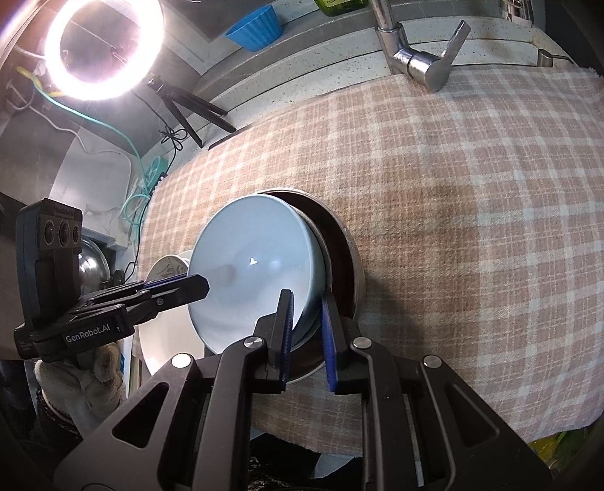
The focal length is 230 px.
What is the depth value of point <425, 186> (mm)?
Approximately 185 millimetres
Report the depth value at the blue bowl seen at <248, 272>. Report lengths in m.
Approximately 0.17 metres
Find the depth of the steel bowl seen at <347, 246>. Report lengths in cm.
Approximately 14 centimetres
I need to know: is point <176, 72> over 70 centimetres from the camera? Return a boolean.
False
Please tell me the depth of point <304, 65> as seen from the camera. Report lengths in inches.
Approximately 14 inches
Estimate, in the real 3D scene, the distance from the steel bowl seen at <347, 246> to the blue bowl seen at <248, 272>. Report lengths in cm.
Approximately 8 centimetres
